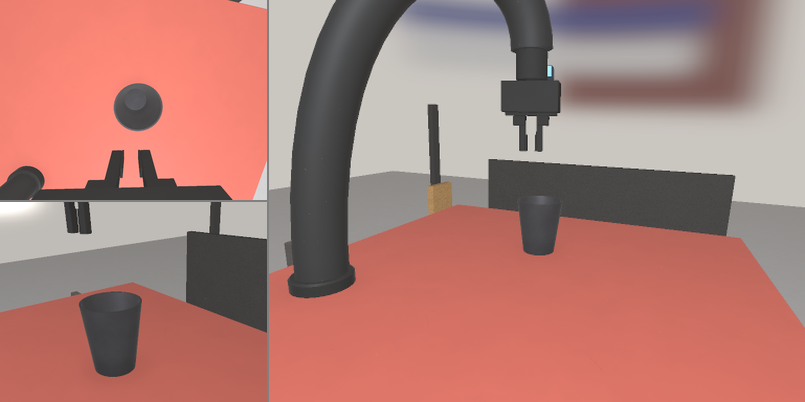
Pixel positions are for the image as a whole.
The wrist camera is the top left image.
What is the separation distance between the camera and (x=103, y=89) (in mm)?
340

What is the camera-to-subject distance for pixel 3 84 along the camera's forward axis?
32.9 cm

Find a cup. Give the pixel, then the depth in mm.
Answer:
[138, 107], 347 mm

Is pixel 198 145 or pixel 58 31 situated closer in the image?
pixel 58 31

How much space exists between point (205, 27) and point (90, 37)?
0.946 ft

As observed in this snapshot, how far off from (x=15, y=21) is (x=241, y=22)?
551 mm

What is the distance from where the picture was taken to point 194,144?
1.229 feet

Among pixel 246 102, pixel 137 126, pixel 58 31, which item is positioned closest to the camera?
pixel 137 126

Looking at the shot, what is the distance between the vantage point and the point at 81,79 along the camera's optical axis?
33.4 centimetres

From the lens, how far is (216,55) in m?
0.338

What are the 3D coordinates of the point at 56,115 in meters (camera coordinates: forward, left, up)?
(0.346, 0.206, -0.042)

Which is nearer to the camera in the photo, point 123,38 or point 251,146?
point 123,38

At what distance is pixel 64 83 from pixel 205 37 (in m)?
0.378

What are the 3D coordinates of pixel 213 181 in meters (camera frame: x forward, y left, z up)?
(0.396, -0.243, -0.247)

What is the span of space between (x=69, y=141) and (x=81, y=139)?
1.34 inches

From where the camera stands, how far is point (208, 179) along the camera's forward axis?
0.394 metres

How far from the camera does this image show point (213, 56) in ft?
1.108

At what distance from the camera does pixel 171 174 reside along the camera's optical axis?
387mm
